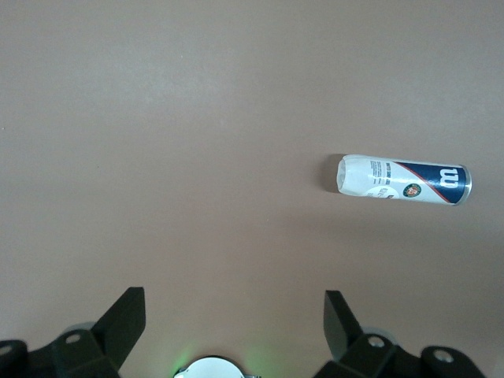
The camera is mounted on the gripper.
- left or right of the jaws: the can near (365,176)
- right
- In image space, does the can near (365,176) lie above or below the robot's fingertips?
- above
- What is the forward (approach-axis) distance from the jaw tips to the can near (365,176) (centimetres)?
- roughly 36.3 centimetres
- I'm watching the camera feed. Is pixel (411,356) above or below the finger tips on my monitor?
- below
